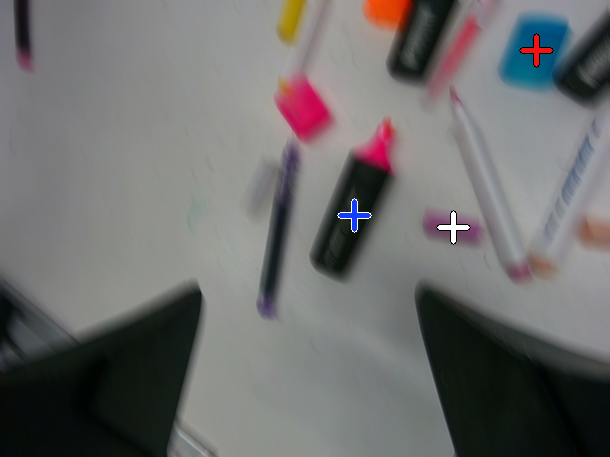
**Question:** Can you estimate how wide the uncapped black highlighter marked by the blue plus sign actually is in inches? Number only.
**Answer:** 1.0

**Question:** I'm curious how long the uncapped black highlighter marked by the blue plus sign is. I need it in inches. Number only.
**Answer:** 3.9

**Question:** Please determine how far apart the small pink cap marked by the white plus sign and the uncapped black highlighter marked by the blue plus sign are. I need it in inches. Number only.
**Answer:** 2.2

